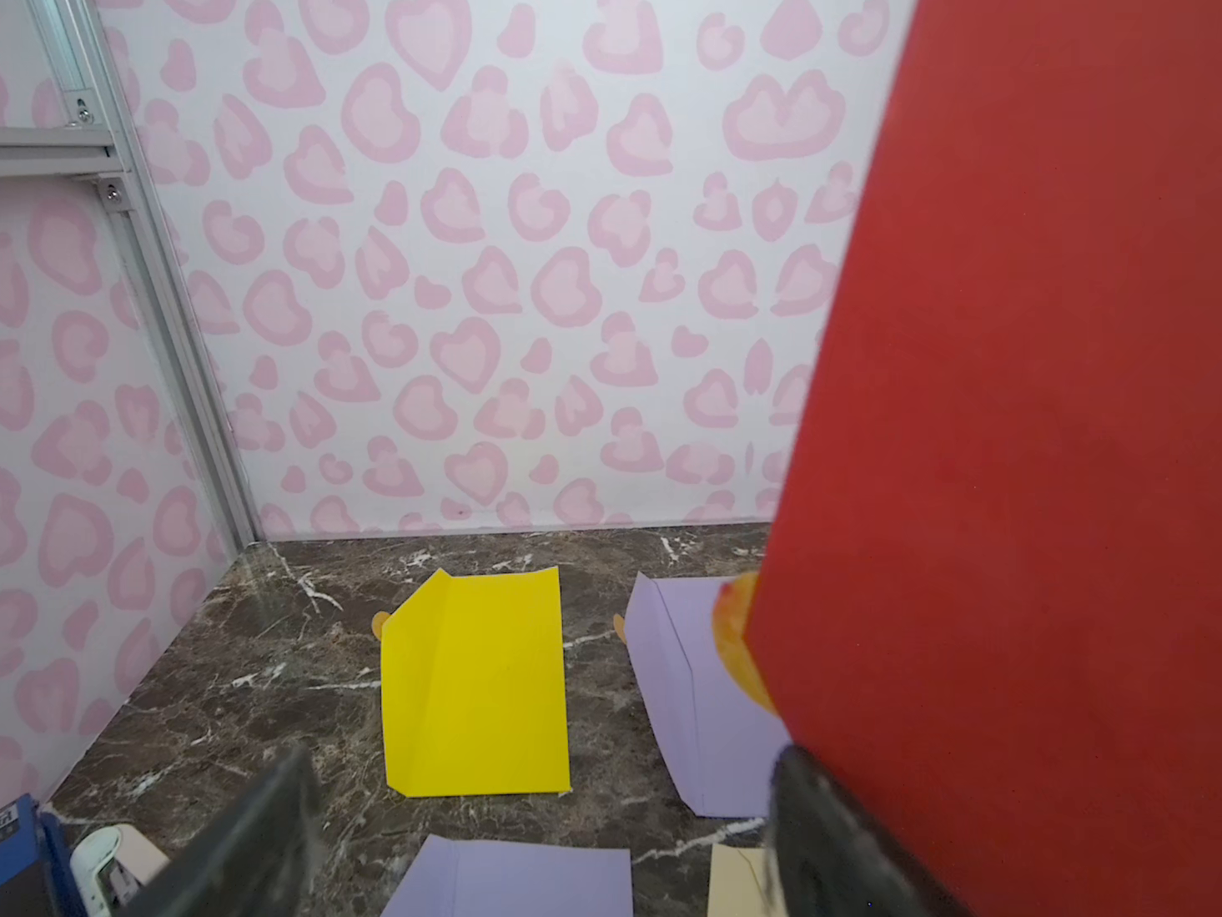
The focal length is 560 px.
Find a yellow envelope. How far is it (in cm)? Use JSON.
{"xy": [474, 662], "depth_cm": 47.0}
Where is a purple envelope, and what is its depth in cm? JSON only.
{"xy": [718, 736], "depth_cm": 39.9}
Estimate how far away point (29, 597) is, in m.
0.44
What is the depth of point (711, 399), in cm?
58.9
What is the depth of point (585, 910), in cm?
31.7
